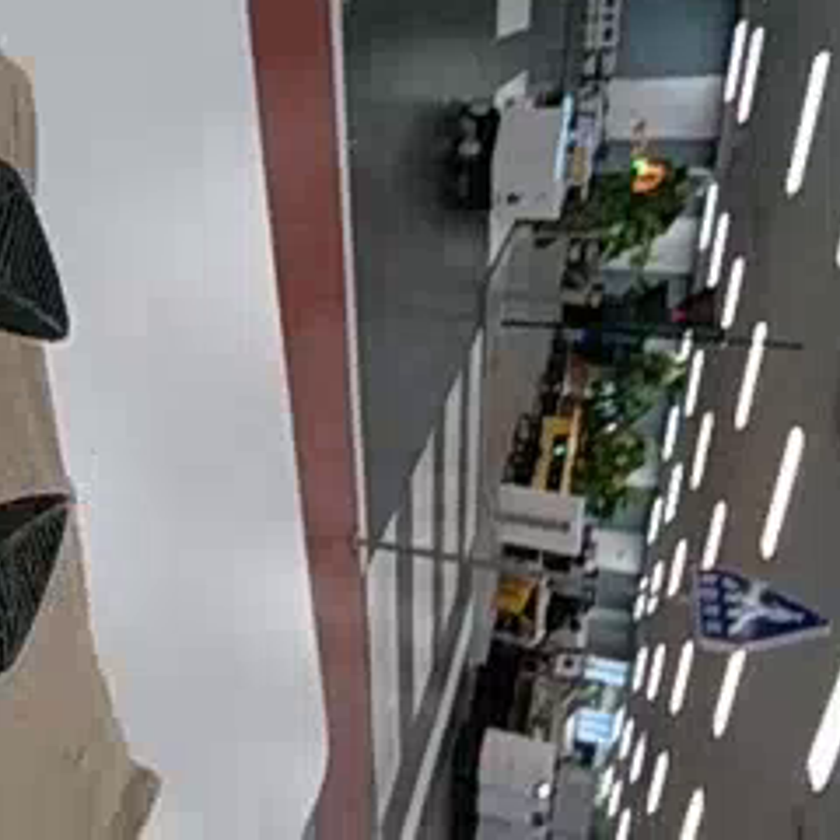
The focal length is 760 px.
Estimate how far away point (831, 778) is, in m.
4.481
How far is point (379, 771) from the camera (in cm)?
487.5
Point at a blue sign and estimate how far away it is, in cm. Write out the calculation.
Pixel: (747, 617)
Edge pixels: (698, 610), (813, 610)
Span in the image = 813 - 698 = 115 px
True span: about 44.3 cm
Distance = focal length * true span / span in the image = 760 * 44.3 / 115 = 292.8 cm
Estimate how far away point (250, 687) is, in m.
0.616
